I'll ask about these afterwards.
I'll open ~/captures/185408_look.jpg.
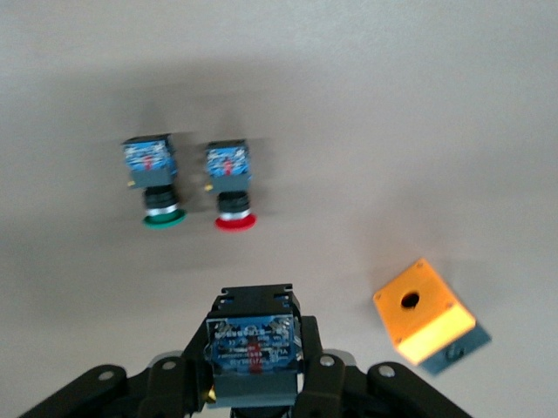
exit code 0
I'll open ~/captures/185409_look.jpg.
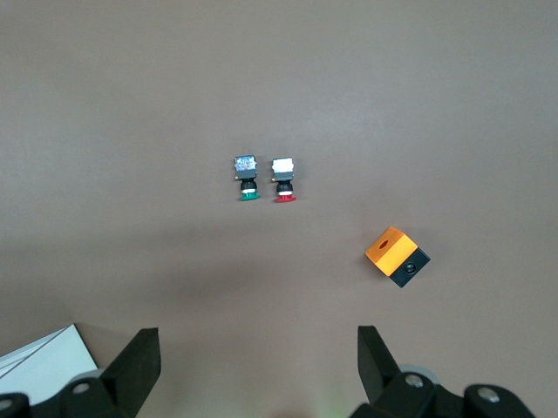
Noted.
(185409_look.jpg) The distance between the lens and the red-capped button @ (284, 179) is 0.602 m.
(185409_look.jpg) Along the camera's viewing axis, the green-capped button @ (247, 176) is 0.604 m out.
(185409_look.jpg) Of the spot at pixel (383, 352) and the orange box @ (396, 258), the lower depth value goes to the spot at pixel (383, 352).
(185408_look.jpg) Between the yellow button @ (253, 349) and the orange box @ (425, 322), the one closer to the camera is the yellow button.
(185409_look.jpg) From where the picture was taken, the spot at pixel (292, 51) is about 0.592 m away.
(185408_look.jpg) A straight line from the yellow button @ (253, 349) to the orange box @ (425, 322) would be 0.239 m long.
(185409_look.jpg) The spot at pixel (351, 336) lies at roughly 0.672 m from the camera.
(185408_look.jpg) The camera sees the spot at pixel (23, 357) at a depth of 0.401 m.
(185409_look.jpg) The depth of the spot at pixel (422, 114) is 0.607 m.
